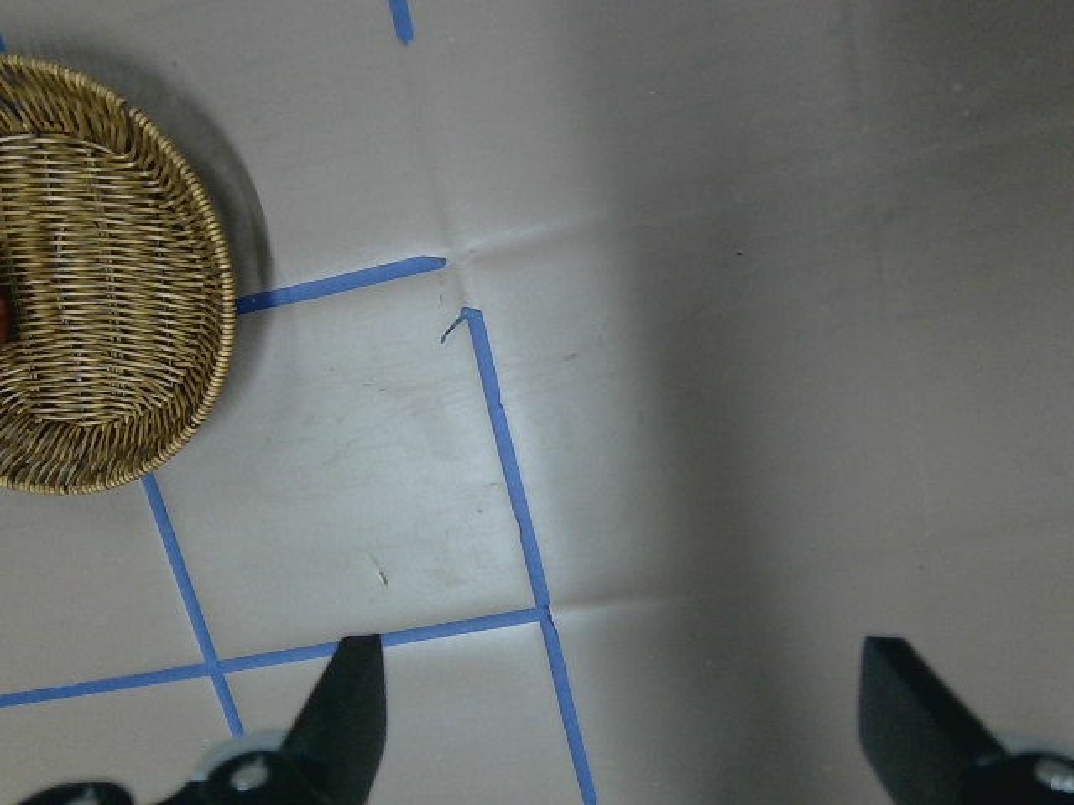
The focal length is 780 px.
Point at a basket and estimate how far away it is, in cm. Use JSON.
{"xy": [118, 284], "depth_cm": 47.4}
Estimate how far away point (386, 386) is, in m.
0.483
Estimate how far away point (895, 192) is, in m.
0.433
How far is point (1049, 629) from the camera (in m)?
0.487
